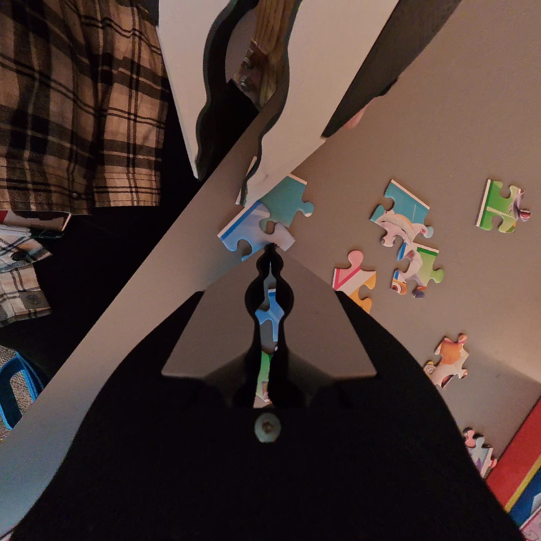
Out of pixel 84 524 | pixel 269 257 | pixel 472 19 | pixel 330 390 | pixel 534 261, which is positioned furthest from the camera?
pixel 534 261

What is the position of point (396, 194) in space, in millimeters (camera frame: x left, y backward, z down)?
(-93, -167, -56)

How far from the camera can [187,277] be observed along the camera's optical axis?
14.9cm

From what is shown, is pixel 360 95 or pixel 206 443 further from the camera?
pixel 360 95

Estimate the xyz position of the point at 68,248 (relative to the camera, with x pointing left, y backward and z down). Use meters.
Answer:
(0.206, -0.232, -0.023)

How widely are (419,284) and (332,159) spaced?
0.119m

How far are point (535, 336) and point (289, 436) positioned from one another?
0.966ft

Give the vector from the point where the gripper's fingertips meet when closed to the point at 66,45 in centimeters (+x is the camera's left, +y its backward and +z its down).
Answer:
(15.3, -1.7, -15.3)

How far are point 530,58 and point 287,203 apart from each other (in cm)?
21.6

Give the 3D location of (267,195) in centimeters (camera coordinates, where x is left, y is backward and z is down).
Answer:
(0.2, -15.1, -5.0)

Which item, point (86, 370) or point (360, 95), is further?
point (86, 370)

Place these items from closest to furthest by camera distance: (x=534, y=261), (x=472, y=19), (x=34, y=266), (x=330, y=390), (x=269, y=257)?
(x=330, y=390) < (x=269, y=257) < (x=472, y=19) < (x=534, y=261) < (x=34, y=266)

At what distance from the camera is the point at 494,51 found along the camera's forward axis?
16.4 centimetres

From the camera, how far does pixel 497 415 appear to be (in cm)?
21.7

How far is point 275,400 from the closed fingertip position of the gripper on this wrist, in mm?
115

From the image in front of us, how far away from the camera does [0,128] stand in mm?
137

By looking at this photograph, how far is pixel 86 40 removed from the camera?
7.83 inches

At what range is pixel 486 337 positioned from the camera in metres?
0.201

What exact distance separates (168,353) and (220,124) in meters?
0.146

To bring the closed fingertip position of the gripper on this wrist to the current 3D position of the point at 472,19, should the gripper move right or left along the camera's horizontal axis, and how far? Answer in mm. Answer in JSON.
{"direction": "right", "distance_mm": 140}

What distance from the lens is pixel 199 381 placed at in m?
0.062

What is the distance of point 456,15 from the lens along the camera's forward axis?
156 mm

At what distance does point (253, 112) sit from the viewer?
0.486 ft

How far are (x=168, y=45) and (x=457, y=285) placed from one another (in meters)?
0.239

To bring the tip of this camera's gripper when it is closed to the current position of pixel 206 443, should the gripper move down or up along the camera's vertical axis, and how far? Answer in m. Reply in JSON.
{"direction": "down", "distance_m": 0.050}

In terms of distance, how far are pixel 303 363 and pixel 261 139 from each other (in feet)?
0.300
